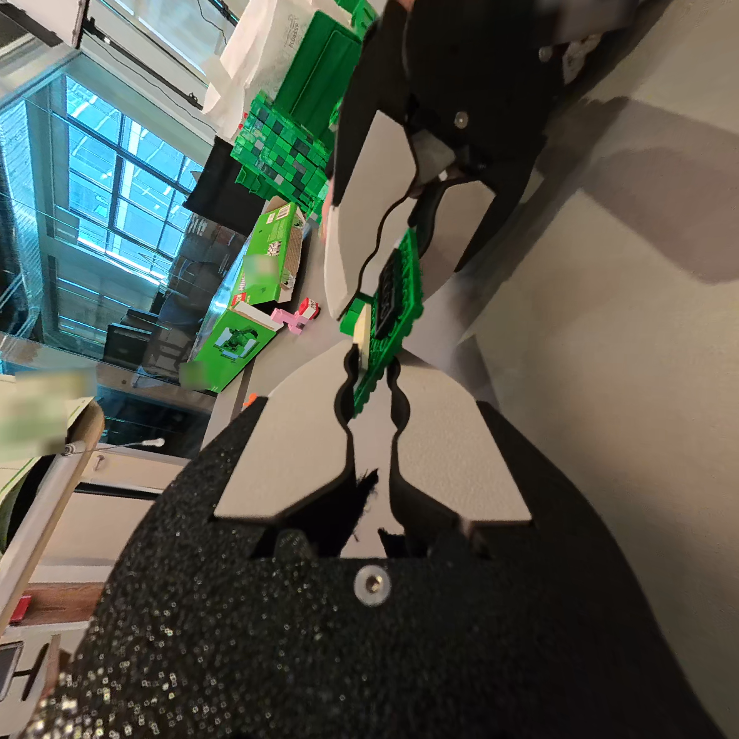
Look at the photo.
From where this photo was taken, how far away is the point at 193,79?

About 3.350 meters.

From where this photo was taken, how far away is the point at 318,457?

About 0.076 meters.

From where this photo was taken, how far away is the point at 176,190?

About 4.426 meters.

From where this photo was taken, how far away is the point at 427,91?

About 0.126 meters.

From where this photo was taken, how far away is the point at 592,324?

About 0.127 meters.

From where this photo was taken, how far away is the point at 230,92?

About 0.442 meters.

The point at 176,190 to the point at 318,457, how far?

About 5.751 meters.

